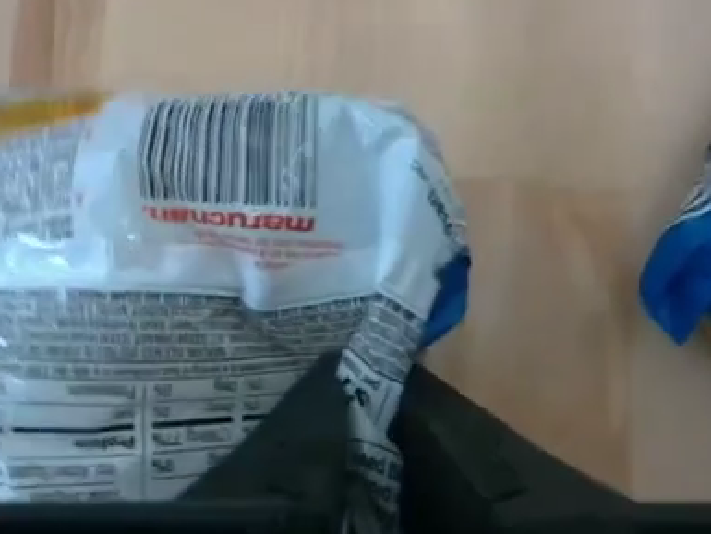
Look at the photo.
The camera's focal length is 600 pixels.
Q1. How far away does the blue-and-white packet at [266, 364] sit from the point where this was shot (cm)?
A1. 9.7 cm

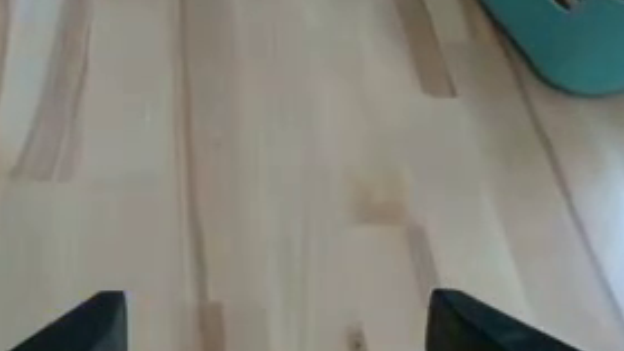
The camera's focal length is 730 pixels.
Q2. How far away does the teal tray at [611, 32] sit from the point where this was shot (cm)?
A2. 43.6 cm

